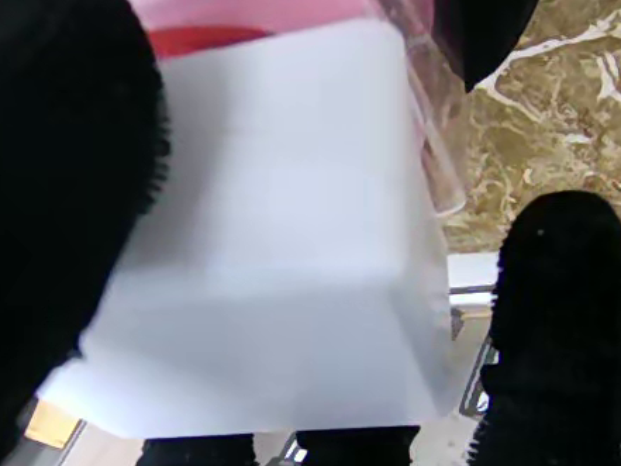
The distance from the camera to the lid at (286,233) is 88 mm.
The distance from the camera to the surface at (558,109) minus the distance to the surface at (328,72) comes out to 360 mm.
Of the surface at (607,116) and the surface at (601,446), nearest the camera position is the surface at (601,446).
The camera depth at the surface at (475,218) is 571 mm.
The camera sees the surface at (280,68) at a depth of 96 mm.
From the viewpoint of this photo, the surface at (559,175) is 501 mm away.
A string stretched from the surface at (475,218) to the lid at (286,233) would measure 498 mm.
